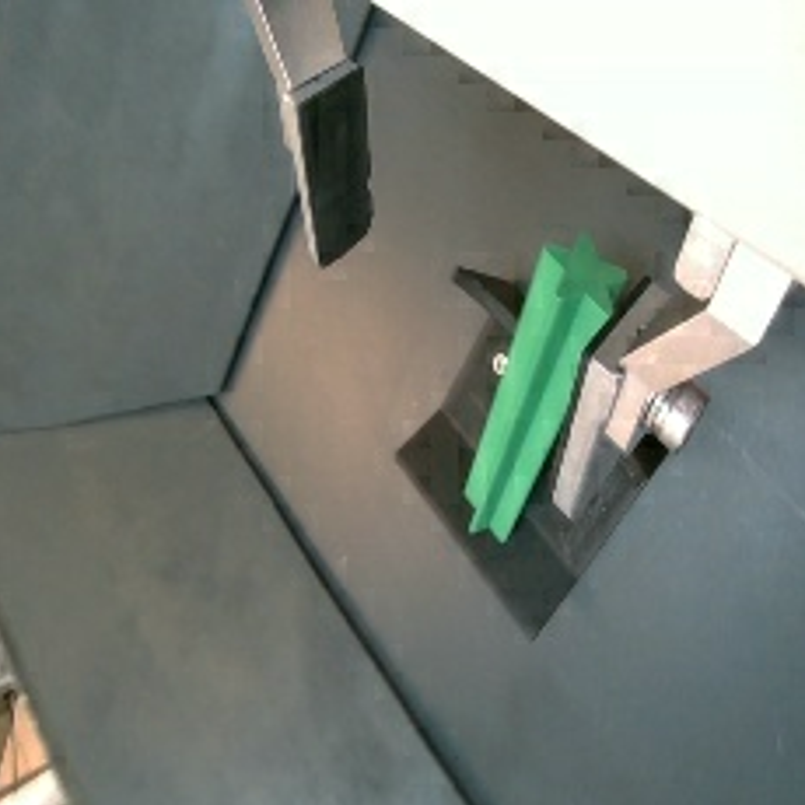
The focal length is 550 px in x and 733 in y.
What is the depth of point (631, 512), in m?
0.314
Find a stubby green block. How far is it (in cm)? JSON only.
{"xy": [572, 295], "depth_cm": 20.8}
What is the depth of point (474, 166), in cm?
34.4
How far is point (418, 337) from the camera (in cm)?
37.5
